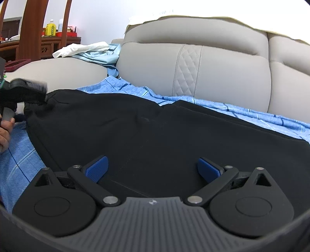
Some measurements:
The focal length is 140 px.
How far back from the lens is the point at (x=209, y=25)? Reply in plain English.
The camera sees the point at (x=209, y=25) at a depth of 441 mm.
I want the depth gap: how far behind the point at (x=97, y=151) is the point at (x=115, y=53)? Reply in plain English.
In this image, the point at (x=115, y=53) is behind the point at (x=97, y=151) by roughly 483 mm.
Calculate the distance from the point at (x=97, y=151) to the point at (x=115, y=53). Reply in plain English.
Between the point at (x=97, y=151) and the point at (x=115, y=53), the distance is 635 mm.
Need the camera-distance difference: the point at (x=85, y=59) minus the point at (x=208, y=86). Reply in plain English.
Along the optical axis, the point at (x=85, y=59) is offset behind the point at (x=208, y=86) by 90 mm.
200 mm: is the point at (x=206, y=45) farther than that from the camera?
Yes.
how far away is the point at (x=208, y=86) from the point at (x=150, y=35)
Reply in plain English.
The distance from the point at (x=150, y=35) to the point at (x=208, y=86) is 345 mm.
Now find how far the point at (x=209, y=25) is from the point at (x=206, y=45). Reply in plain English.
The actual distance between the point at (x=206, y=45) and the point at (x=209, y=25) is close to 96 mm.
